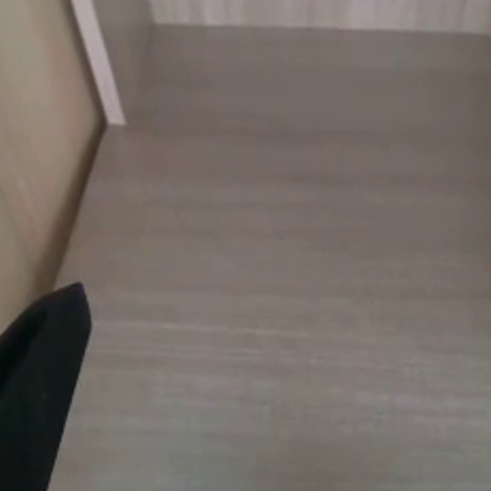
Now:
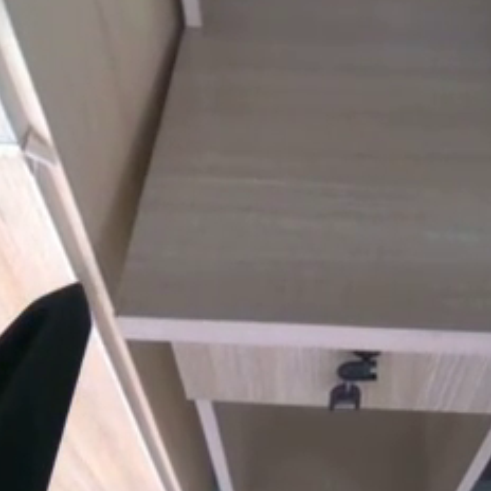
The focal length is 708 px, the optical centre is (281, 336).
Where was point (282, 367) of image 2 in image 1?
out of view
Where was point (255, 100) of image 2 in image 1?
[178, 218]
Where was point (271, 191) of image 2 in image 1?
[186, 338]
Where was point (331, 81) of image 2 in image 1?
[266, 194]
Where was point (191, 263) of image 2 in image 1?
[85, 434]
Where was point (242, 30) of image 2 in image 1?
[172, 129]
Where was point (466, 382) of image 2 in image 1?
out of view
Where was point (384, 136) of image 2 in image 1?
[321, 265]
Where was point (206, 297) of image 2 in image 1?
[97, 481]
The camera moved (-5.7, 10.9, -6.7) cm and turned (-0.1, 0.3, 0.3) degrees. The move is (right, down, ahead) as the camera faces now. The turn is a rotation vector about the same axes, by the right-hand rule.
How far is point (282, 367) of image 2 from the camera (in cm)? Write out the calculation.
Same point in image 1: out of view, so can't triangulate
Depth ≈ 52.5 cm
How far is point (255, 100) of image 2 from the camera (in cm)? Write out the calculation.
Same point in image 1: (178, 218)
Lens distortion: small
Without the rotation = (178, 218) rotated by (0.1, -0.3, -0.3) degrees = (174, 217)
Parallax in y = 217 - 100 = 117 px
Pixels from centre = 217 - 336 = -119 px
Depth = (focal length × move down - pixels from centre × move ahead) / parallax = (708 × 10.9 - (-119) × (-6.7)) / 117 = (7717.2 - 797.3) / 117 = 6919.9 / 117 = 59.1 cm
